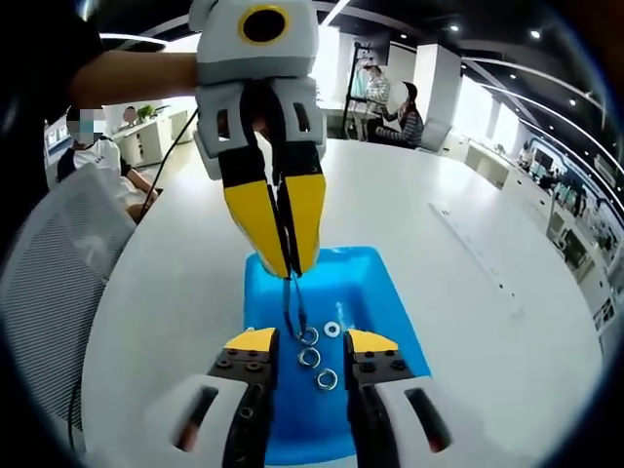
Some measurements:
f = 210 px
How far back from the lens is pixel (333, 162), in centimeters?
About 50.6 centimeters from the camera.
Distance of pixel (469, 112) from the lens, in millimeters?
Depth: 2960 millimeters.
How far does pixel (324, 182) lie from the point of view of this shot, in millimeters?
Estimated at 101 millimeters.
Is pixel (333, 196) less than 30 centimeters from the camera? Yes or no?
no
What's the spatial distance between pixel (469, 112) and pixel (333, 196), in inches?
It comes to 202.0 inches.
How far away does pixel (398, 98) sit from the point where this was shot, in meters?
That's 1.570 meters.
